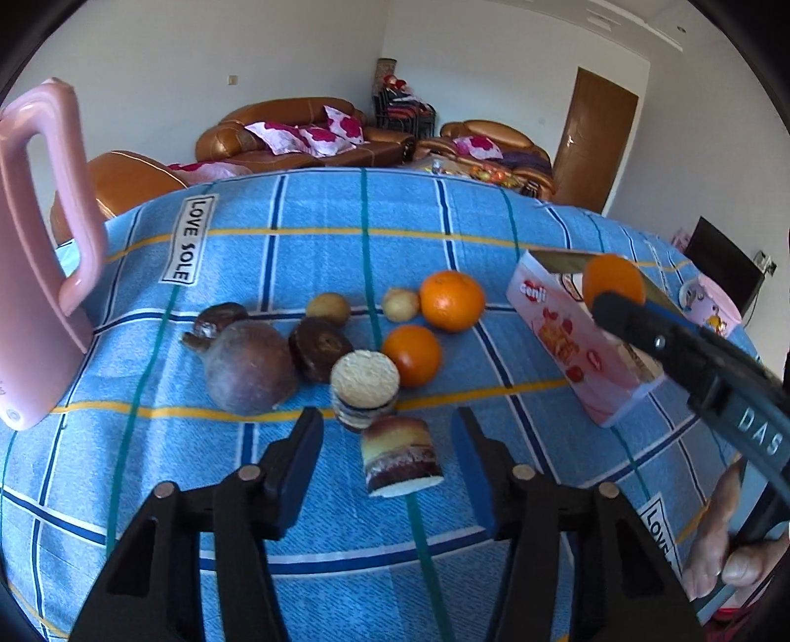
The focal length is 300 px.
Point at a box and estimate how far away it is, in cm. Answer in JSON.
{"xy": [610, 375], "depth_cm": 15.5}
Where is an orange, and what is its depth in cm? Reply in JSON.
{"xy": [451, 297], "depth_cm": 19.4}
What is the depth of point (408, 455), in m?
0.110
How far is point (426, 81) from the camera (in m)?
2.915
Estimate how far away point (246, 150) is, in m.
1.647
